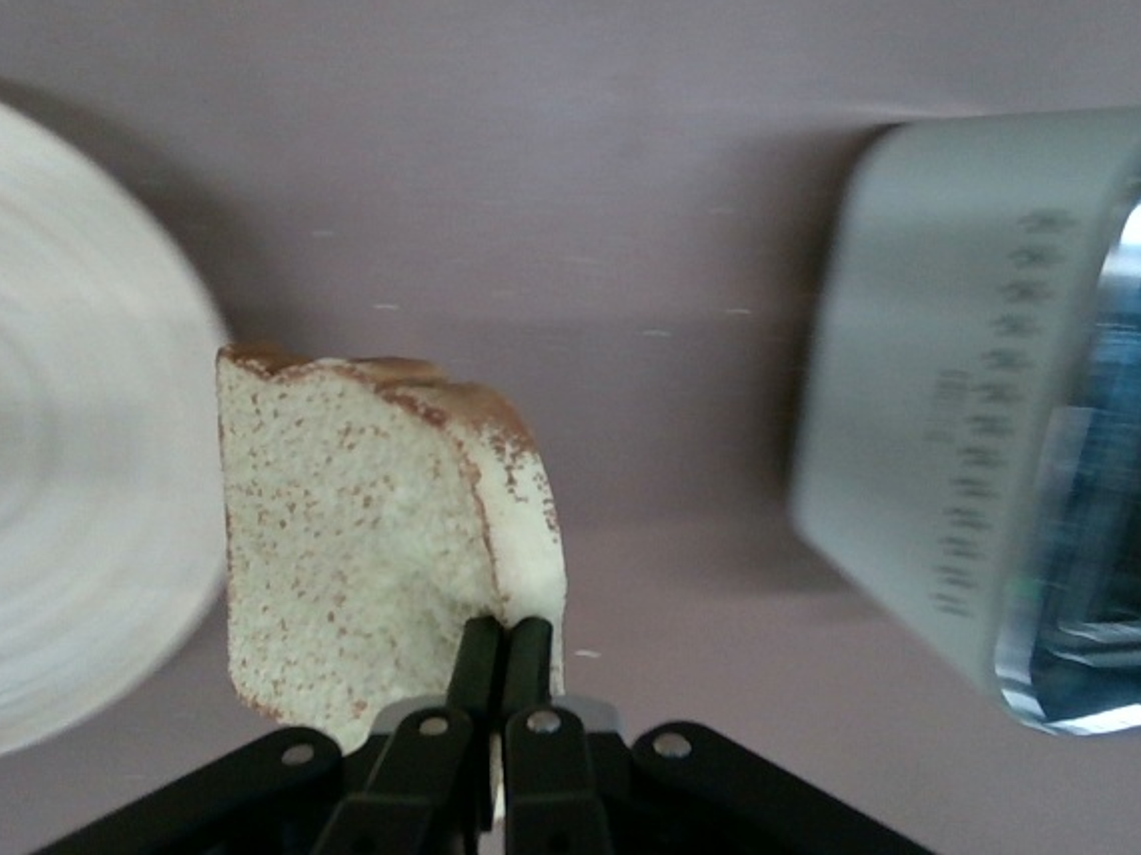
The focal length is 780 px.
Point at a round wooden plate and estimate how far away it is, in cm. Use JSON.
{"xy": [34, 518], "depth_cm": 34.5}
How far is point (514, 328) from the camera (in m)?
0.39
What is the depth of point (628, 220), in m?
0.39
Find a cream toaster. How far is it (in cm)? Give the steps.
Pixel: (972, 436)
Opposite edges: (992, 118), (992, 694)
Size in the image = 694 − 118 = 576 px
Actual size ≈ 23.8 cm
Distance from the camera = focal length × actual size / size in the image = 780 × 23.8 / 576 = 32.2 cm
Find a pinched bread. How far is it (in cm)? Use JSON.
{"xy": [364, 536], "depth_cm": 17.7}
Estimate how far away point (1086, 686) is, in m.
0.30
